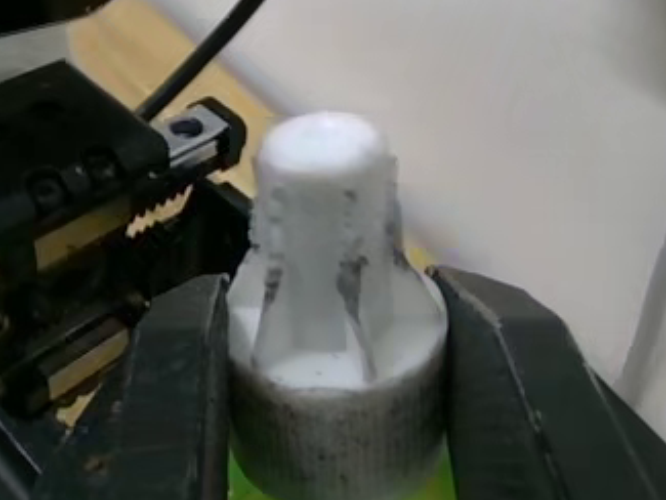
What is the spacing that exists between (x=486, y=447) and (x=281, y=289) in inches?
1.00

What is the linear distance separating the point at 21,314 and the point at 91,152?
1.16 inches

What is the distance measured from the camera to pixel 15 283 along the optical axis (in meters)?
0.13

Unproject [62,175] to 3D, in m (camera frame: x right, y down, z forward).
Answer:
(-0.044, -0.012, 0.126)

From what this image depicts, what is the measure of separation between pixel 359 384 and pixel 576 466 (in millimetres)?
24

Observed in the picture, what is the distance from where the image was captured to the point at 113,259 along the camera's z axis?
145mm

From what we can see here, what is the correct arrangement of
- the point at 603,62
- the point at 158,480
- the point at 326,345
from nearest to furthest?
the point at 158,480 < the point at 326,345 < the point at 603,62

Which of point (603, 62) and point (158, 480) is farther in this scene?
point (603, 62)

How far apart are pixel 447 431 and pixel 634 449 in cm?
2.8

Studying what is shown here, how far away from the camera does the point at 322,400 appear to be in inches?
3.29

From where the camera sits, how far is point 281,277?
0.278ft

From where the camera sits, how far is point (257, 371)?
0.282 feet

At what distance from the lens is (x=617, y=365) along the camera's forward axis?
1.144ft

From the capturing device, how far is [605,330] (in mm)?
347

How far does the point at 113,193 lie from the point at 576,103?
228 mm

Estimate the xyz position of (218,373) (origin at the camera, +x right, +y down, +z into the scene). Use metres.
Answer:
(-0.011, 0.012, 0.079)

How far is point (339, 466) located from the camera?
8.8 centimetres

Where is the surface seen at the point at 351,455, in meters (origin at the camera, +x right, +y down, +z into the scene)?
(0.002, 0.022, 0.087)

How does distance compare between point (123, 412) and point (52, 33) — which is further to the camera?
point (52, 33)

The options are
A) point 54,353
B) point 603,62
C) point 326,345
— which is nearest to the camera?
point 326,345

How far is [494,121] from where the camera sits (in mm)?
362

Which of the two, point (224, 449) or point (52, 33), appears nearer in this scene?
point (224, 449)
